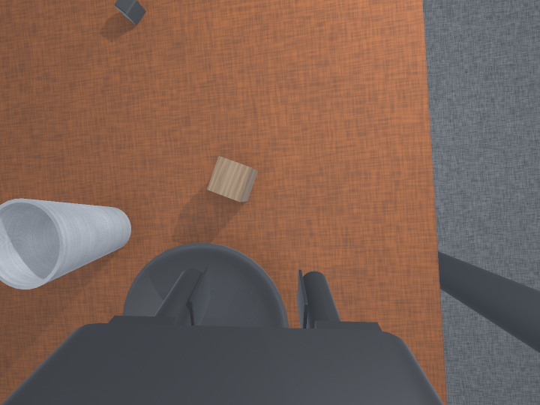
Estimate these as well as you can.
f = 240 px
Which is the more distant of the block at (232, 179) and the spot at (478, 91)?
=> The spot at (478, 91).
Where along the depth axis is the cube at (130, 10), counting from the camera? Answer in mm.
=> 256 millimeters.
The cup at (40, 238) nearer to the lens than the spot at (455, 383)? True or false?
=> True.
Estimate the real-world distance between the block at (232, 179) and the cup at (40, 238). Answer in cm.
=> 19.1 centimeters.
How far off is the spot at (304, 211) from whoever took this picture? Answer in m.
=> 0.257 meters.
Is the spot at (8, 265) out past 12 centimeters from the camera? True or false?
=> True.
